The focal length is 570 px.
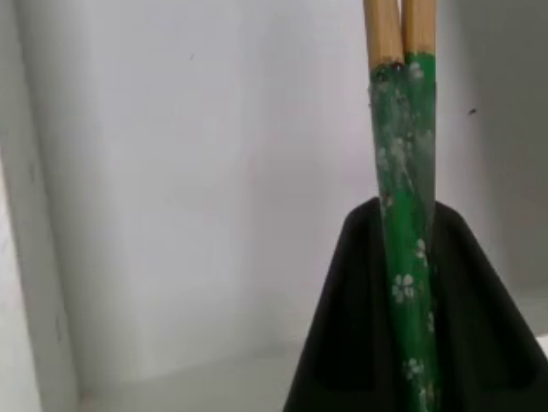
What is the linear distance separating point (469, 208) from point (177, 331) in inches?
7.56

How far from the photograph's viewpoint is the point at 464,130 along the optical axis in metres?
0.357

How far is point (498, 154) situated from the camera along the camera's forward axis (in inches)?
14.20

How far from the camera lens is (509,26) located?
376 mm

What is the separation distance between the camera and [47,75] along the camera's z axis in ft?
1.021

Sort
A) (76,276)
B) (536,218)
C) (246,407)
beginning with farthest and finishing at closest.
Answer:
(536,218), (76,276), (246,407)

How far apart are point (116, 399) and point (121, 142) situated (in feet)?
0.427

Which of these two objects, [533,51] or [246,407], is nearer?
[246,407]

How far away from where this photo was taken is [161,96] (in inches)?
12.63

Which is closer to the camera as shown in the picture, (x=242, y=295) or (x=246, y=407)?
(x=246, y=407)

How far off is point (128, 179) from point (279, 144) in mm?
83

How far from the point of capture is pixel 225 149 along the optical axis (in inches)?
12.73

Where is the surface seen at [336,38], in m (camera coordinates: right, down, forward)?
(0.038, -0.102, 0.347)

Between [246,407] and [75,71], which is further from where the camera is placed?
[75,71]

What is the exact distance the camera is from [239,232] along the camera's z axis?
0.318 metres

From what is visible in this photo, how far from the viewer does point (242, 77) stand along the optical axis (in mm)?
332

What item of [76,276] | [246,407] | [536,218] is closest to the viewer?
[246,407]

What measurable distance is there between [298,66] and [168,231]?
0.401 feet

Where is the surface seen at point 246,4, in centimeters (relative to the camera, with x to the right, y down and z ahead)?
(-1.5, -11.7, 33.8)

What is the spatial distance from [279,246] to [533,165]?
0.612 feet

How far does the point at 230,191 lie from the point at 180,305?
6.7 cm

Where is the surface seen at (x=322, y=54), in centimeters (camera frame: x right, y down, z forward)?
(3.0, -9.1, 34.4)

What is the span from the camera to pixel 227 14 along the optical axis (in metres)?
0.335
